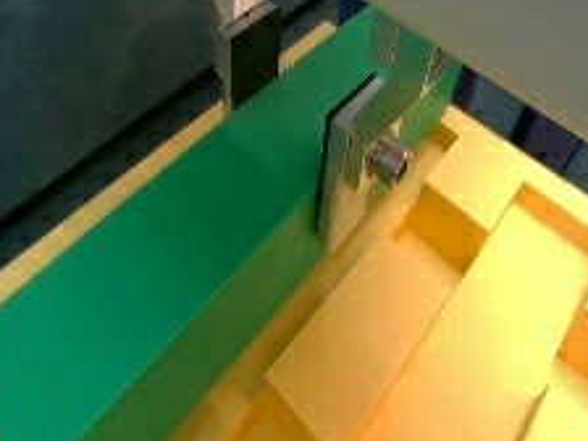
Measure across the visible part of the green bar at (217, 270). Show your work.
Real size: about 5.2 cm
Edges: (131, 198), (270, 315)
Size in pixels = sqrt((270 - 131)^2 + (315 - 198)^2) = 182 px
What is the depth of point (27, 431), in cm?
8.6
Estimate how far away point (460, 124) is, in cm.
20.5
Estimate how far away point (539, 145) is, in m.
0.22
